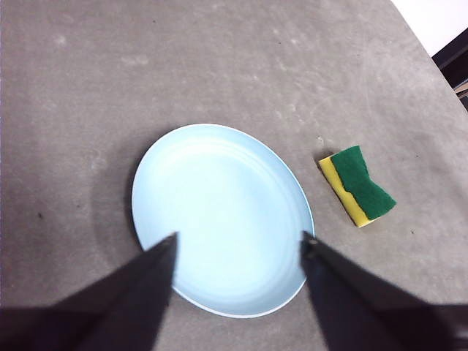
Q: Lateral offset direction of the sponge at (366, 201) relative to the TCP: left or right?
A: right
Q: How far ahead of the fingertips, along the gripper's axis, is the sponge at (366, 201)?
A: roughly 28.3 cm
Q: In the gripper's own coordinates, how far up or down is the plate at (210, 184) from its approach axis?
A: down by 6.1 cm
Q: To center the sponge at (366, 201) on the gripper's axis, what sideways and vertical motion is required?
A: right by 16.7 cm, down by 11.3 cm
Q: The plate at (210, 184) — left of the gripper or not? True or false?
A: true
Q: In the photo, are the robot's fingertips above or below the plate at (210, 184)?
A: below
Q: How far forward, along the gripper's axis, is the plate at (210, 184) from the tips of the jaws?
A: roughly 21.3 cm
